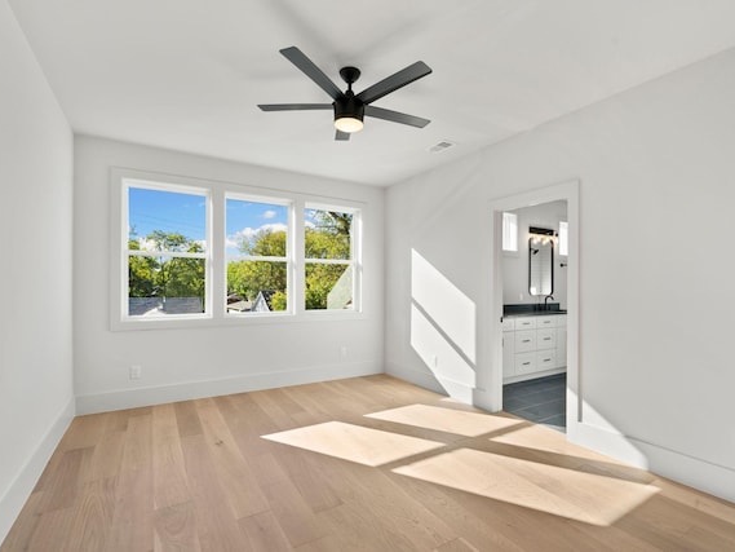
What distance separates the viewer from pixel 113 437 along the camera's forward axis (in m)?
3.25

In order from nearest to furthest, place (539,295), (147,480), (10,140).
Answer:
(10,140), (147,480), (539,295)

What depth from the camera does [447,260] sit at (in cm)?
457

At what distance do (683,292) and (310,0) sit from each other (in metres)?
2.93

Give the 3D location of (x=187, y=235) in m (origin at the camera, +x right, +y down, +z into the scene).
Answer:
(-2.09, -0.47, 4.47)

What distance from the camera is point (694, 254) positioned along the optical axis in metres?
2.49

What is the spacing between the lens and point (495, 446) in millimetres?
3085

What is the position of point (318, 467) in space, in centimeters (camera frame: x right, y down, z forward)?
(-35, 138, 275)

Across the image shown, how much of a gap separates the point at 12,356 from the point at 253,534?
1.66 m

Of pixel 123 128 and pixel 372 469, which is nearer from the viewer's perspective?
pixel 372 469

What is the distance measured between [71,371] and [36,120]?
2344 millimetres

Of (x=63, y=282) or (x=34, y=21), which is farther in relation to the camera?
(x=63, y=282)

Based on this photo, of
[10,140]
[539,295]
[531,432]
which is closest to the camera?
[10,140]

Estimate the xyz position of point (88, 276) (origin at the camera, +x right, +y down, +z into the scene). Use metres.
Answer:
(-2.80, 0.00, 3.88)

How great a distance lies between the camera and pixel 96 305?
12.8 feet

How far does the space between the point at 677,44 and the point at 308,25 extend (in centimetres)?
223

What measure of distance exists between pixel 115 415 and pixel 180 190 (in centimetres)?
247

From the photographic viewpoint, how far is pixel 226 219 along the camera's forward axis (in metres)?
4.66

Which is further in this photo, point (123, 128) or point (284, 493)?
point (123, 128)

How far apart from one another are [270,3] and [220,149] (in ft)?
7.93

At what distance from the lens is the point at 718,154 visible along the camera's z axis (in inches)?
94.0

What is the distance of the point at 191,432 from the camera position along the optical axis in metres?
3.38

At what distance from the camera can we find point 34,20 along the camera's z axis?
7.13 ft
